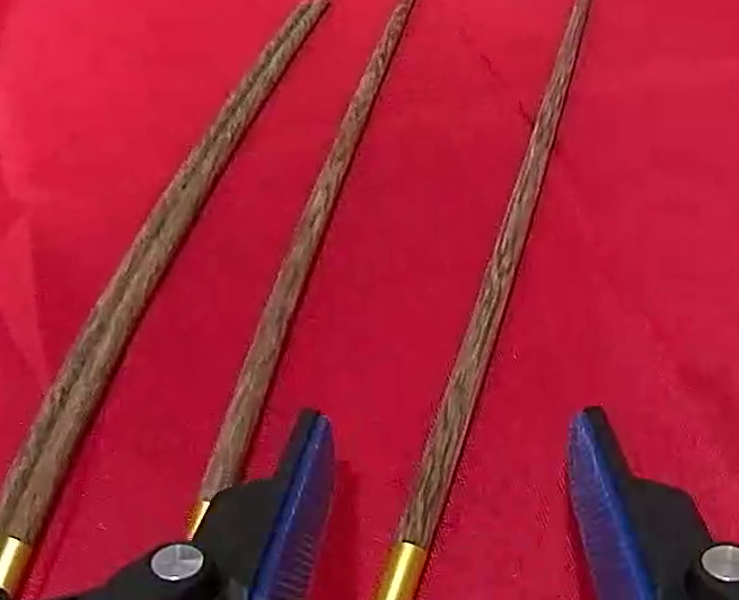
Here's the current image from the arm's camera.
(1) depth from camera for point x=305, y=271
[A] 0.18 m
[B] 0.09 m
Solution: A
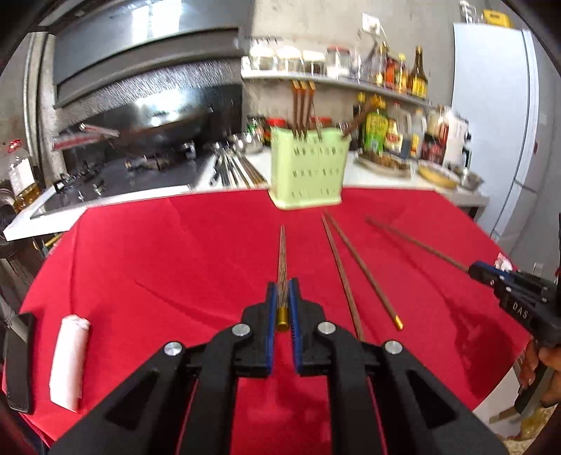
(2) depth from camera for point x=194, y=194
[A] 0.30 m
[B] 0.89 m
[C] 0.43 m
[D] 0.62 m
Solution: C
